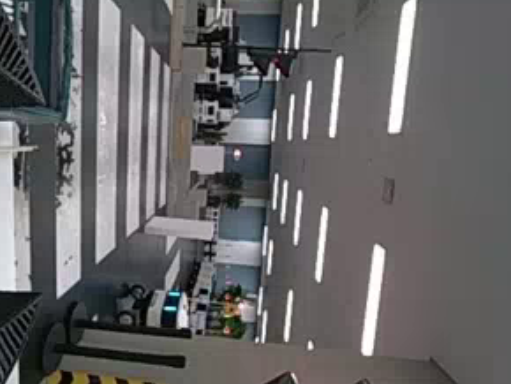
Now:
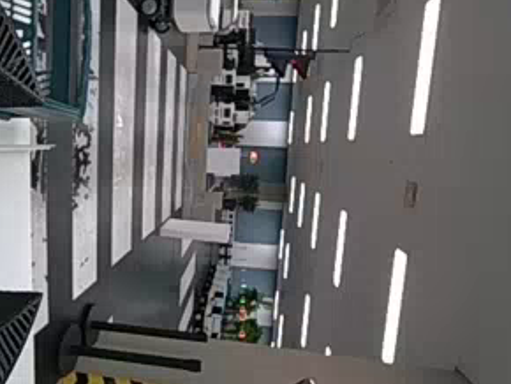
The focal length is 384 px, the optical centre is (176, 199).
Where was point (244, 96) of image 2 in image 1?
[227, 94]
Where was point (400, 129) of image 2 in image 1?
[379, 127]
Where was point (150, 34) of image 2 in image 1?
[134, 32]
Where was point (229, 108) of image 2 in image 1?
[213, 106]
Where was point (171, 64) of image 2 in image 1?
[155, 62]
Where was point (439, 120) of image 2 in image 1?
[414, 119]
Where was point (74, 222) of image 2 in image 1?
[58, 221]
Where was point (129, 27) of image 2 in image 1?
[112, 25]
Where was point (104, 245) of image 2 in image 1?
[88, 243]
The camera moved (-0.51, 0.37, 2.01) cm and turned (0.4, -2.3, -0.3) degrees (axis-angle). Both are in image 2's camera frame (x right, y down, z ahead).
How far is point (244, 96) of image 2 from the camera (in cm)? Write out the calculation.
Match in image 1: (227, 94)
Lens distortion: small
With the camera's turn undone = (227, 94) rotated by (-0.4, 2.3, 0.3) degrees = (243, 97)
Disparity in x = 243 − 244 = -1 px, too small to triangulate
Estimated depth ≈ 935.7 cm
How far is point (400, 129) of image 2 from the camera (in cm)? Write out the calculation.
Match in image 1: (379, 127)
Lens distortion: small
With the camera's turn undone = (379, 127) rotated by (-0.4, 2.3, 0.3) degrees = (399, 129)
Disparity in x = 399 − 400 = -1 px, too small to triangulate
Estimated depth ≈ 410.6 cm
